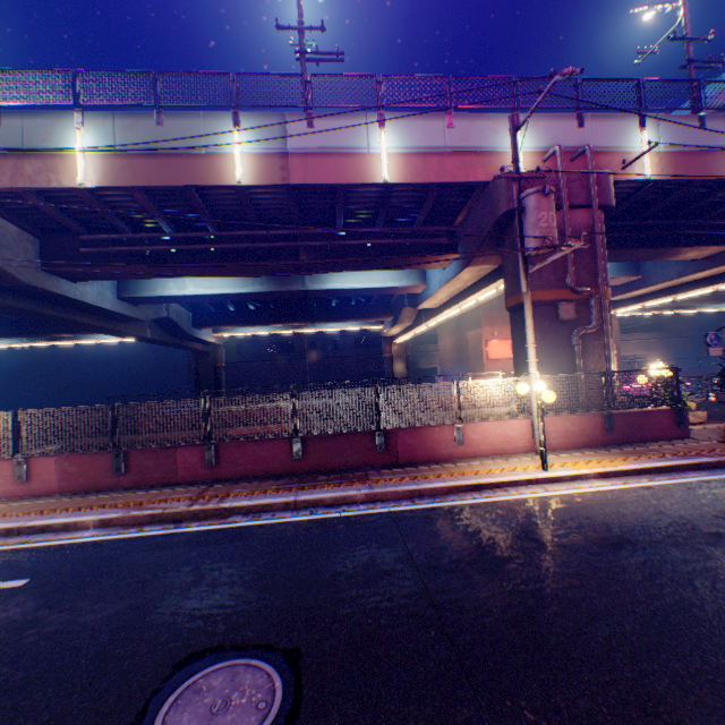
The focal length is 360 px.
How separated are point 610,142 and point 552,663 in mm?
16931

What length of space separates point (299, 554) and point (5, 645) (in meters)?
3.49

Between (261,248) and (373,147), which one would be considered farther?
(261,248)

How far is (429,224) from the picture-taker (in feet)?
54.1

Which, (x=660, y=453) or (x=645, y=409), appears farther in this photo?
(x=645, y=409)

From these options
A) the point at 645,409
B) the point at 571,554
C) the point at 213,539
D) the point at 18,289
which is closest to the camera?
the point at 571,554

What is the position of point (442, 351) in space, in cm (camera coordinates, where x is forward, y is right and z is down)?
(4041, 890, -120)

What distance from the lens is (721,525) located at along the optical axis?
590 centimetres

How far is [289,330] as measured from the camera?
1478 inches

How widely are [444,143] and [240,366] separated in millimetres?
45227

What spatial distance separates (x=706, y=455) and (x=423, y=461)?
7.12 meters

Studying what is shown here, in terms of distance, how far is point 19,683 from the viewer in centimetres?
354

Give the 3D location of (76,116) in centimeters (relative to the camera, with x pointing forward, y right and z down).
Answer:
(1189, -938, -808)

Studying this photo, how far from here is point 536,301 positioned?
1238 centimetres

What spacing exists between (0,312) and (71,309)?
294 centimetres

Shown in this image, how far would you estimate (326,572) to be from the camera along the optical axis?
521 centimetres

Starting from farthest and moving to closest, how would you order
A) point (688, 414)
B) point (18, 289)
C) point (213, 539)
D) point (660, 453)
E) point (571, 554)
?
point (18, 289)
point (688, 414)
point (660, 453)
point (213, 539)
point (571, 554)

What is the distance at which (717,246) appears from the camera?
1783 cm

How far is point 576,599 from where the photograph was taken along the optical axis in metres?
4.27

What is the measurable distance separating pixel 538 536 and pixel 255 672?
15.1 feet

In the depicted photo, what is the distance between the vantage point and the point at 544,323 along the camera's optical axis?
1241 cm

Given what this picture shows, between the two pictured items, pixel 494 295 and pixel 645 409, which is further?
pixel 494 295

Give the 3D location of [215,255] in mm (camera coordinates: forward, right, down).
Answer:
(15555, -6295, -4593)
